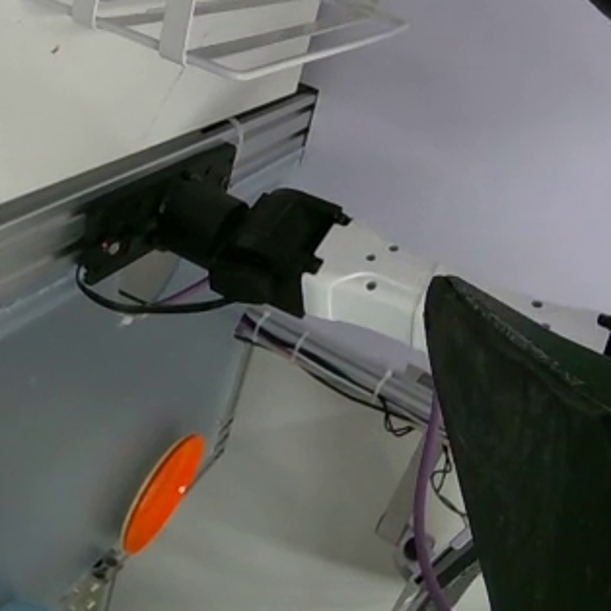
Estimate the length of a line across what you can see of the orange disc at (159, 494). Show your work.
Real size ≈ 15.7 cm
Edges: (121, 553), (200, 435)
Apparent size = √((200 - 121)² + (553 - 435)²) = 142 px
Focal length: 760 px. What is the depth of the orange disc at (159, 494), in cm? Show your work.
Distance = focal length × real size / apparent size = 760 × 15.7 / 142 = 84.0 cm
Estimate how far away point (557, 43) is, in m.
0.722
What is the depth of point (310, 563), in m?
1.184
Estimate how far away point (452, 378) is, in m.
0.130
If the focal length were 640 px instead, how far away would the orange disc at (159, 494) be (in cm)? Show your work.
Distance = focal length × real size / apparent size = 640 × 15.7 / 142 = 70.8 cm
